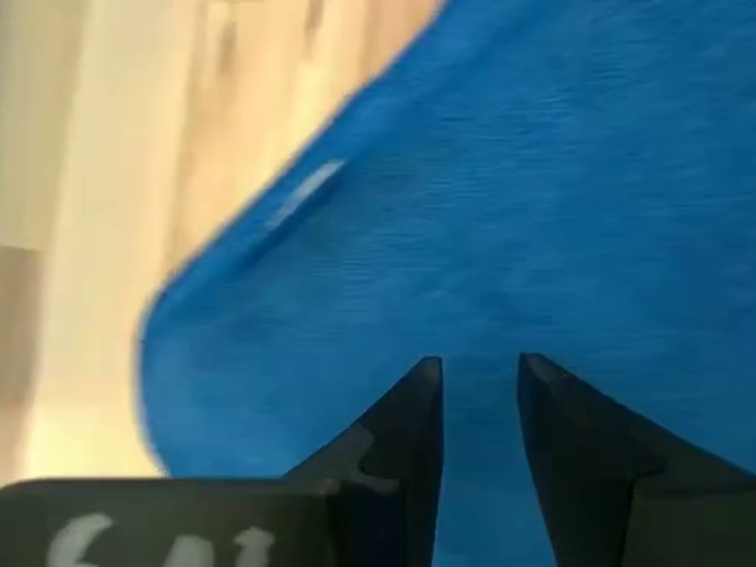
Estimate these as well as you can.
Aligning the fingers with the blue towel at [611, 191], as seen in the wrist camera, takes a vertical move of 4 cm up.
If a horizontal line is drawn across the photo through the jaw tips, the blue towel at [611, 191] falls above it.
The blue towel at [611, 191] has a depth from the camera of 11 cm.
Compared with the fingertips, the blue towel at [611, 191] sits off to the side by 3 cm right.
